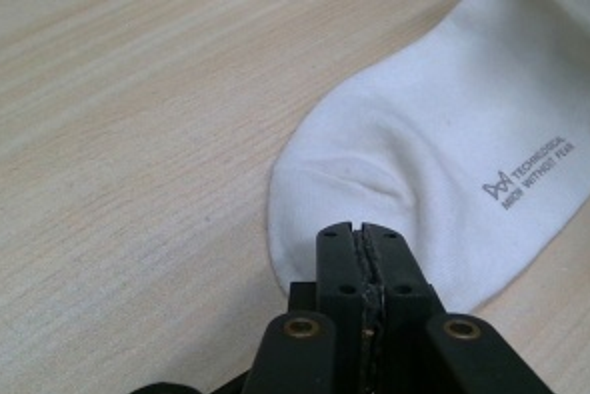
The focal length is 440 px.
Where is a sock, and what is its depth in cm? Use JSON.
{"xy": [457, 149], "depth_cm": 12.8}
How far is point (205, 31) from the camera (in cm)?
14.6
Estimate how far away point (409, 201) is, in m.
0.114
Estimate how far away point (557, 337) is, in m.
0.120
